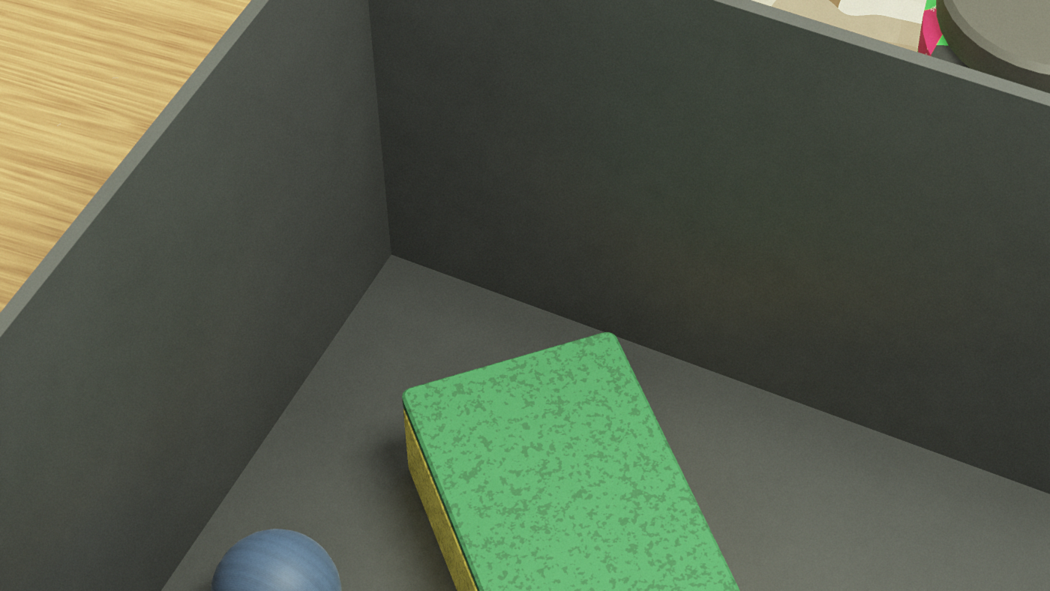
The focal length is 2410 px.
Q: I wonder if the surface at column 107, row 96 is further away from the camera than the surface at column 777, row 100. (Y/N)
A: Y.
Q: The surface at column 283, row 550 to the surface at column 338, row 521, how far?
A: 5.5 centimeters.
Q: Range to the surface at column 120, row 538?
A: 71.8 centimeters.
Q: what is distance of the surface at column 757, row 340 to the camera
A: 78.8 centimeters.
Q: How far does the surface at column 338, row 521 lie from the point of view of this shot?
A: 77.5 centimeters.
